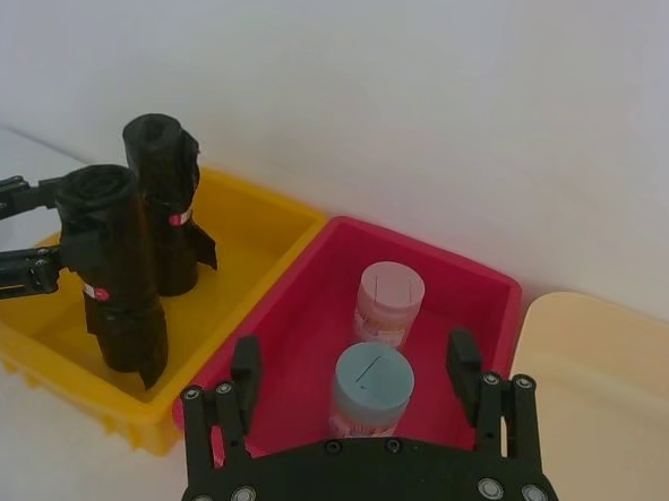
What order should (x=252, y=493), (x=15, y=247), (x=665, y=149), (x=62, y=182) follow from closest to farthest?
(x=252, y=493), (x=62, y=182), (x=665, y=149), (x=15, y=247)

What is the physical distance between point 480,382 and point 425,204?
0.868 ft

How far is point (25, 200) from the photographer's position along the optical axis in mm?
254

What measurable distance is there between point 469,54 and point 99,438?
376 mm

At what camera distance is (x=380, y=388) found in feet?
0.883

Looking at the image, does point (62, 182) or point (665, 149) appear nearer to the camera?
point (62, 182)

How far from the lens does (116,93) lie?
488 mm

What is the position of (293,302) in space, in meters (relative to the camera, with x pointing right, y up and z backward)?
(-0.033, -0.043, -0.367)

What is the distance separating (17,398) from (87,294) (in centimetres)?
11.0

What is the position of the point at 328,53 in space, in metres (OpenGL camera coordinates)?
(-0.005, 0.161, -0.361)

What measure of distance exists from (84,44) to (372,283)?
0.406 m

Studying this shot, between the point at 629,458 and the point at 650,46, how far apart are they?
29.9 cm

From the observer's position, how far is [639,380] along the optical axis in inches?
14.85

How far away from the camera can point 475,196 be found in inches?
14.63

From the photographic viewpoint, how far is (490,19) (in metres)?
0.298

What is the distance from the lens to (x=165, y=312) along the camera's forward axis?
1.298 feet

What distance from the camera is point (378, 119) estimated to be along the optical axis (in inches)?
14.67

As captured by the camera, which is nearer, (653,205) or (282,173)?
(653,205)

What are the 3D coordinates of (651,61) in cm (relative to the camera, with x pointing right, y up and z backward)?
(19.6, 11.7, -27.1)

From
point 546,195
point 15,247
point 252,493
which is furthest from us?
point 15,247

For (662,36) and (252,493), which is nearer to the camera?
(252,493)

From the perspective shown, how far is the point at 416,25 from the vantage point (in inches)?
12.62

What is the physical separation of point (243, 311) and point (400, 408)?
0.128m
